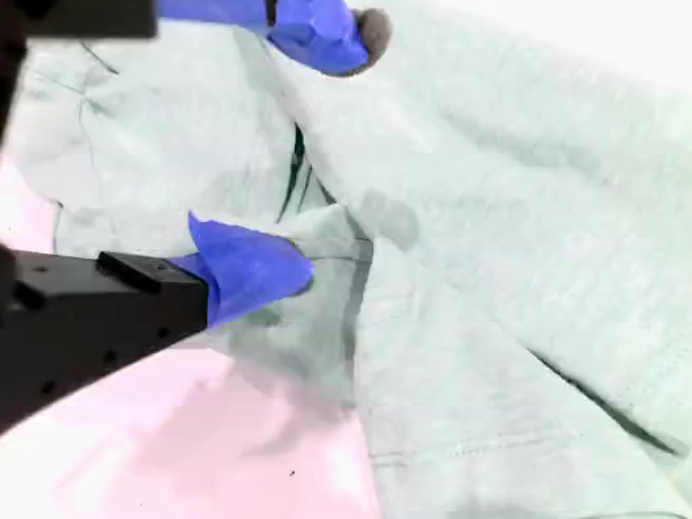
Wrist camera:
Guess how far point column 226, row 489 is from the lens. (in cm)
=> 19.7 cm
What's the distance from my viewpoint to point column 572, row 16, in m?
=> 0.179 m
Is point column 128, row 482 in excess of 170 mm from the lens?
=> yes
